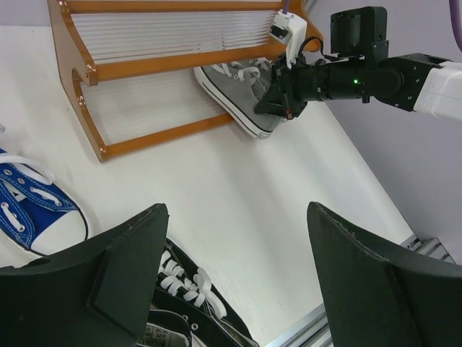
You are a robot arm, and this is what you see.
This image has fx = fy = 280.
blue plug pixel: not in this picture
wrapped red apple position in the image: not in the image
required lateral move for the blue shoe near (37,206): left
